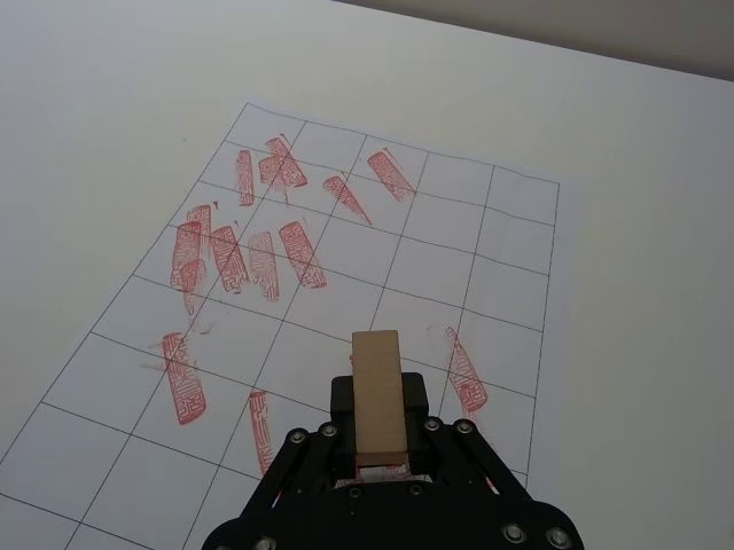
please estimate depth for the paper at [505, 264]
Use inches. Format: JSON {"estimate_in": 8.2}
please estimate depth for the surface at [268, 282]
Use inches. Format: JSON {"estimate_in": 7.8}
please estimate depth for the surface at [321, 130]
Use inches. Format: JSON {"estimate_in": 9.6}
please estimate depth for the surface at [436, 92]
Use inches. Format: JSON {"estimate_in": 10.2}
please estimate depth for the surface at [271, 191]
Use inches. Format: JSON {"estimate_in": 8.7}
